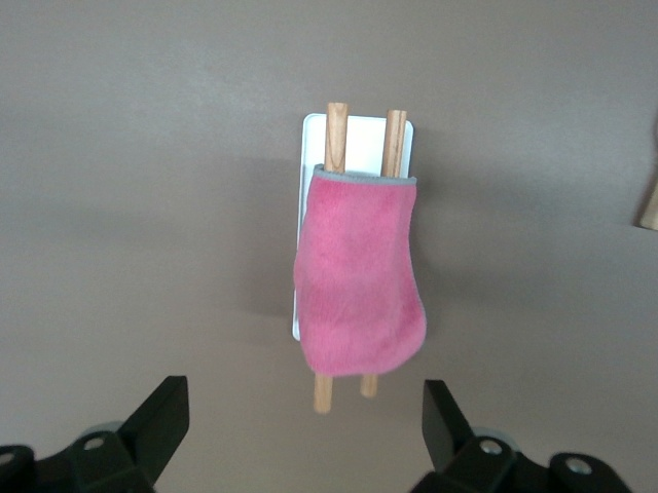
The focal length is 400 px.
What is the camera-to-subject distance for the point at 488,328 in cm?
44.4

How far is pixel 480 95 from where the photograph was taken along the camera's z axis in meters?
0.382

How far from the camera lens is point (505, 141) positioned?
0.392 meters

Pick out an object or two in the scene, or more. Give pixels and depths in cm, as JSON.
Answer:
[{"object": "cloth", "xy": [358, 276], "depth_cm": 30.1}]

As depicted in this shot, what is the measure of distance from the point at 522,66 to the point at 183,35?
0.324 m

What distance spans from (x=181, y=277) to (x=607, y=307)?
1.538 ft

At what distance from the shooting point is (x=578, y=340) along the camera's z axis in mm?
443

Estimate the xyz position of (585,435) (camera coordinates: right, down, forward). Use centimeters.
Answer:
(30.4, 22.2, 47.4)

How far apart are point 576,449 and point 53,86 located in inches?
27.80

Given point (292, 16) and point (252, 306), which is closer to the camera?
point (292, 16)

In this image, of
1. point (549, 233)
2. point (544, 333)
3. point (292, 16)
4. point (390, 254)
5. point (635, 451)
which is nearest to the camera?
point (390, 254)

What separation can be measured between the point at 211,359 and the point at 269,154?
24.6 cm

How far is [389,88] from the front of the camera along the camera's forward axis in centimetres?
38.4

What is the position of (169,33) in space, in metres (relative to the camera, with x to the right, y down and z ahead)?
(-0.156, -0.208, 0.377)

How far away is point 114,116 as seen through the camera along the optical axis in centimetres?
39.8

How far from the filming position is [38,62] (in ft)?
1.271

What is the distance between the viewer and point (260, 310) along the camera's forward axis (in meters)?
0.447
